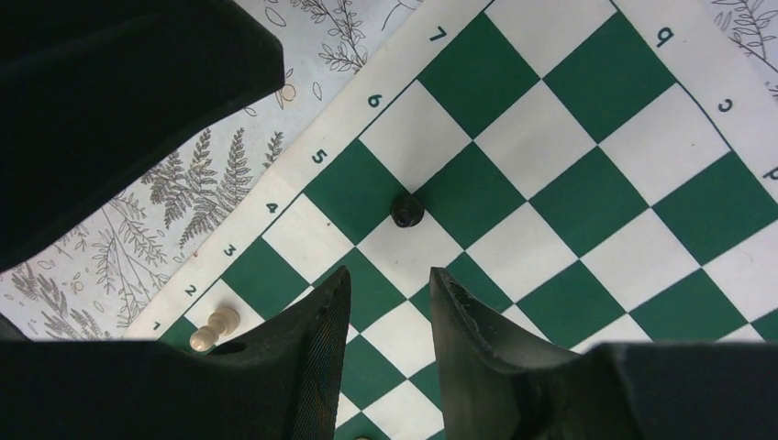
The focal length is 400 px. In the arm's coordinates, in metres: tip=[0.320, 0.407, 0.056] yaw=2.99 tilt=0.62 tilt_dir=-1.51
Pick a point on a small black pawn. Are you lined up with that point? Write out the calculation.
Small black pawn: pixel (406, 211)
Spot straight below the gripper: (406, 237)
Error right in the image ≈ 0.003 m
Error up in the image ≈ 0.016 m
Image right, in the arm's axes = (cos(yaw), sin(yaw)) = (cos(2.99), sin(2.99)) = (-0.989, 0.151)
Image up, in the arm's axes = (-sin(yaw), cos(yaw)) = (-0.151, -0.989)
Move = error right × image right + error up × image up = 0.003 × (-0.989, 0.151) + 0.016 × (-0.151, -0.989) = (-0.005, -0.015) m
New position = tip + move = (0.320, 0.407) + (-0.005, -0.015) = (0.315, 0.392) m
Distance to move = √((-0.005)² + (-0.015)²) = 0.016 m
Lined up (within 0.02 m)? 0.016 < 0.02, so yes
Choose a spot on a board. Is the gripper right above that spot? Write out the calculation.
Board: pixel (558, 116)
Spot straight below the gripper: (406, 237)
Error right in the image ≈ 0.065 m
Error up in the image ≈ 0.056 m
Image right, in the arm's axes = (cos(yaw), sin(yaw)) = (cos(2.99), sin(2.99)) = (-0.989, 0.151)
Image up, in the arm's axes = (-sin(yaw), cos(yaw)) = (-0.151, -0.989)
Move = error right × image right + error up × image up = 0.065 × (-0.989, 0.151) + 0.056 × (-0.151, -0.989) = (-0.073, -0.046) m
New position = tip + move = (0.320, 0.407) + (-0.073, -0.046) = (0.247, 0.361) m
Distance to move = √((-0.073)² + (-0.046)²) = 0.086 m
Lined up (within 0.02 m)? 0.086 ≥ 0.02, so no
